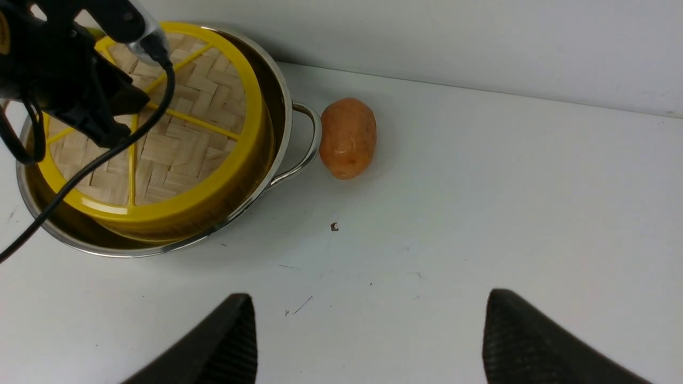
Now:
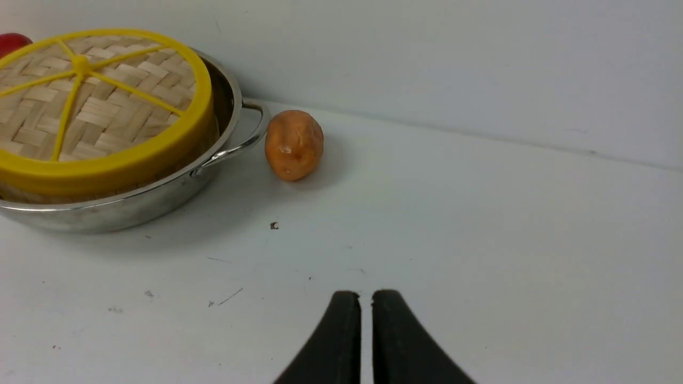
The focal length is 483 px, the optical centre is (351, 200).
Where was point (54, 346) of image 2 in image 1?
hidden
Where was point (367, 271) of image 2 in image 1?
[424, 274]
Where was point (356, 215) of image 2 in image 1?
[412, 210]
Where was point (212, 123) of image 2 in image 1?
[267, 133]
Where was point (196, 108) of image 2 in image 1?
[250, 127]
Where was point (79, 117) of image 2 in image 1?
[143, 156]
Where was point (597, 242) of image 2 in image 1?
[657, 232]
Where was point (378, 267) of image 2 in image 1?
[434, 270]
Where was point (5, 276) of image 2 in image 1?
[110, 290]
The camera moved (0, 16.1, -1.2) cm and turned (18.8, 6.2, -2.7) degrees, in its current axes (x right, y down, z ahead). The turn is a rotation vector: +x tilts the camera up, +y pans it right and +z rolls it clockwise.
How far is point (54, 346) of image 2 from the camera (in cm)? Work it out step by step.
In image 1: hidden, so can't triangulate
Estimated depth ≈ 38.1 cm
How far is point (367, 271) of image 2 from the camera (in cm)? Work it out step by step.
In image 1: (424, 274)
Lens distortion: small
Corrected for the turn = (424, 274) rotated by (-18.8, -6.2, 2.7) degrees = (368, 452)
Shift in y = 452 - 271 = 181 px
Pixels from centre = 452 - 200 = 252 px
Depth = (focal length * move down - pixels from centre * move ahead) / shift = (483 * 16.1 - 252 * (-1.2)) / 181 = (7776.3 - (-302.4)) / 181 = 8078.7 / 181 = 44.6 cm
